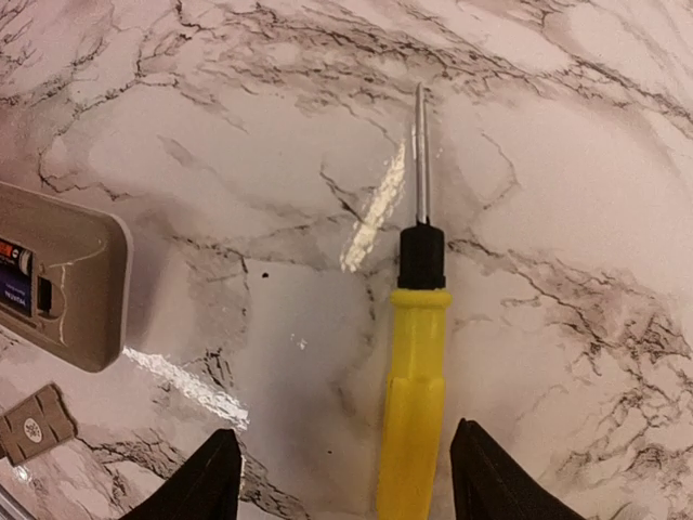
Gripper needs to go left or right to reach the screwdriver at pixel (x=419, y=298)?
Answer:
I'd say right.
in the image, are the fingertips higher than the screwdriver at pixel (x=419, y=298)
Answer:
No.
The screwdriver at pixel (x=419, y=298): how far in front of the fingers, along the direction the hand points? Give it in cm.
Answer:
2.6 cm ahead.
